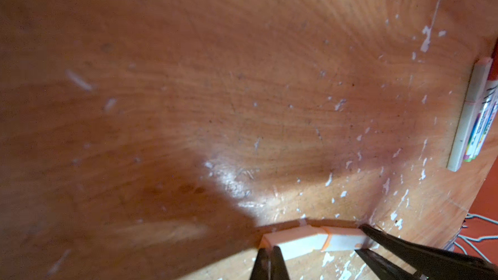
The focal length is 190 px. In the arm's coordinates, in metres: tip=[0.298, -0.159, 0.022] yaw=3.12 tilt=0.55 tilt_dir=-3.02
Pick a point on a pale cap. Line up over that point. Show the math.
Pale cap: pixel (292, 240)
Where the gripper would land: (253, 243)
Offset right in the picture ≈ 0.021 m
Offset up in the picture ≈ -0.002 m
Picture right, in the arm's axes = (cos(yaw), sin(yaw)) = (cos(3.12), sin(3.12)) = (-1.000, 0.022)
Picture up, in the arm's axes = (-sin(yaw), cos(yaw)) = (-0.022, -1.000)
Move = offset right * picture right + offset up * picture up = 0.021 * (-1.000, 0.022) + (-0.002) * (-0.022, -1.000) = (-0.021, 0.002) m
Target = tip + move = (0.298, -0.159) + (-0.021, 0.002) = (0.277, -0.157) m
Distance to move = sqrt((-0.021)^2 + 0.002^2) = 0.021 m
Lined up to begin with (within 0.02 m)? 0.021 >= 0.02, so no
